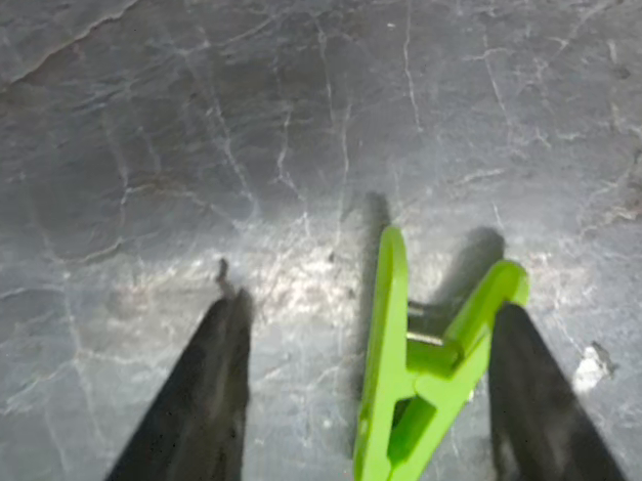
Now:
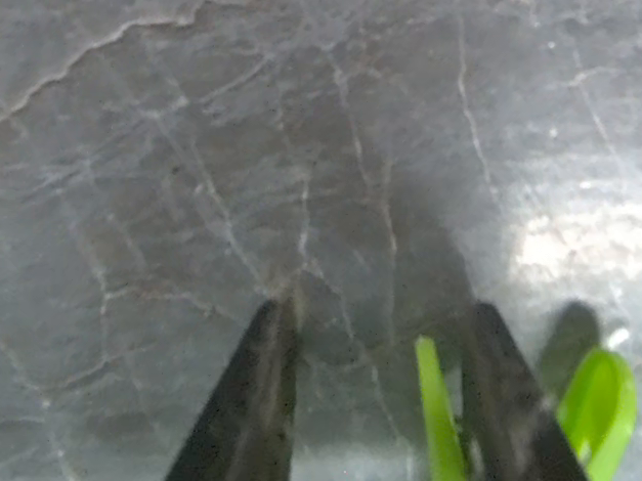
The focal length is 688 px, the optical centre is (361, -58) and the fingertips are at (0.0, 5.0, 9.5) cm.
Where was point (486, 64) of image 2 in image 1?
[424, 38]
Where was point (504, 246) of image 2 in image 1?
[424, 171]
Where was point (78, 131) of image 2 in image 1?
[123, 59]
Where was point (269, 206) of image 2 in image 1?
[259, 129]
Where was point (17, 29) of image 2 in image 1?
out of view
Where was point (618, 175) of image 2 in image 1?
[506, 126]
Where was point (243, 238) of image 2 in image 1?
[237, 152]
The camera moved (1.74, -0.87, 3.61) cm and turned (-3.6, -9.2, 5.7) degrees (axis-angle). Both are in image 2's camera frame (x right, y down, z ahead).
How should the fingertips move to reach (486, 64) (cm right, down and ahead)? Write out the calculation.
Match in image 1: (424, 38)
Lens distortion: small
Corrected for the turn = (424, 38) rotated by (3.6, 9.2, -5.7) degrees = (545, -16)
Parallax in y = -16 - 64 = -80 px
Pixels from centre = -16 - (-58) = 42 px
Depth = (focal length × move down - pixels from centre × move ahead) / parallax = (688 × (-0.87) - 42 × 3.61) / (-80) = (-598.56 - 151.62) / (-80) = -750.18 / (-80) = 9.4 cm
Right of the camera = (x - centre x) × depth / focal length = (486 - 361) × 9.4 / 688 = 1.7 cm
Down from the camera = (y - centre y) × depth / focal length = (64 - (-58)) × 9.4 / 688 = 1.7 cm
From the fingertips = (right, down, depth) - fingertips = (1.7, 1.7, 9.4) - (0.0, 5.0, 9.5) = (1.7, -3.3, -0.1) cm
Between the fingers? no
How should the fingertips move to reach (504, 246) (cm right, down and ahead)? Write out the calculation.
Match in image 1: (424, 171)
Lens distortion: small
Corrected for the turn = (424, 171) rotated by (3.6, 9.2, -5.7) degrees = (557, 117)
Parallax in y = 117 - 246 = -129 px
Pixels from centre = 117 - (-58) = 175 px
Depth = (focal length × move down - pixels from centre × move ahead) / parallax = (688 × (-0.87) - 175 × 3.61) / (-129) = (-598.56 - 631.75) / (-129) = -1230.31 / (-129) = 9.5 cm
Right of the camera ≈ 2.0 cm
Down from the camera ≈ 3.9 cm
From the fingertips = (right, down, depth) - fingertips = (2.0, 3.9, 9.5) - (0.0, 5.0, 9.5) = (2.0, -1.1, 0.0) cm
Between the fingers? maybe
